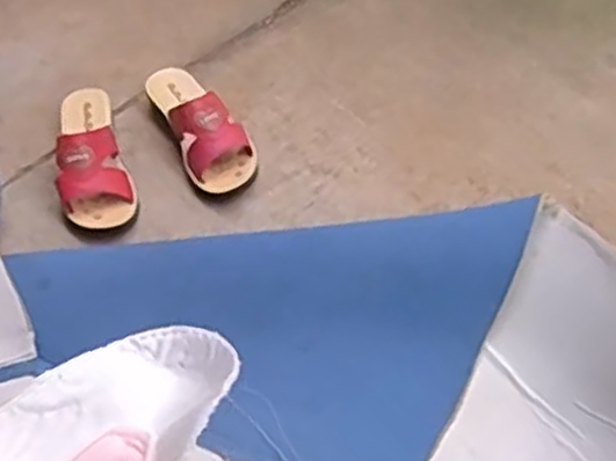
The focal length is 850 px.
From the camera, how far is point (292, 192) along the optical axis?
3.412ft

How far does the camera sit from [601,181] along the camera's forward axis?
1.08 meters

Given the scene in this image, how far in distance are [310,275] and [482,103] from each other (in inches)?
16.90

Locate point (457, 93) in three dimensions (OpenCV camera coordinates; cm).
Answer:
(20.6, -19.0, 117.6)

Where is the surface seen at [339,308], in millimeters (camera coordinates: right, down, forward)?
(32, 80, 868)

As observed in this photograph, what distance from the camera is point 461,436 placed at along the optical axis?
0.84 meters

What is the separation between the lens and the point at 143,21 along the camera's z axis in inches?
49.73

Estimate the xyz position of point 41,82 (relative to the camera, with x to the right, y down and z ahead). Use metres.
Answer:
(-0.373, -0.207, 1.199)

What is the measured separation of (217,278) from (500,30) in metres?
0.61

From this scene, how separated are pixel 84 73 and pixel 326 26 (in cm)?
35.3

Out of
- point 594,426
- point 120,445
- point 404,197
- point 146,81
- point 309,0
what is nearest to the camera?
point 120,445

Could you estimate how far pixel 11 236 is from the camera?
1005 mm

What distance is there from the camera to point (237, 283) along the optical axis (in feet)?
2.91

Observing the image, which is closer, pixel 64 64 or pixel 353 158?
pixel 353 158

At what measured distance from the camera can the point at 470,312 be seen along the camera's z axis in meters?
0.87

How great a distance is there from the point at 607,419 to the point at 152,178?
591mm

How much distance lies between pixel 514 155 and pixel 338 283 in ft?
1.18

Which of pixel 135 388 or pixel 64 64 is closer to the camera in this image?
pixel 135 388

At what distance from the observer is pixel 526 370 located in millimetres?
885

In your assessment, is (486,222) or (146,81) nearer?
(486,222)

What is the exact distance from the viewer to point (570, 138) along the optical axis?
3.689ft

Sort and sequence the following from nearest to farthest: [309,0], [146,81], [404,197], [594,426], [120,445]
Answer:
[120,445] → [594,426] → [404,197] → [146,81] → [309,0]

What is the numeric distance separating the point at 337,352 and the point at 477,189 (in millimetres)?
322
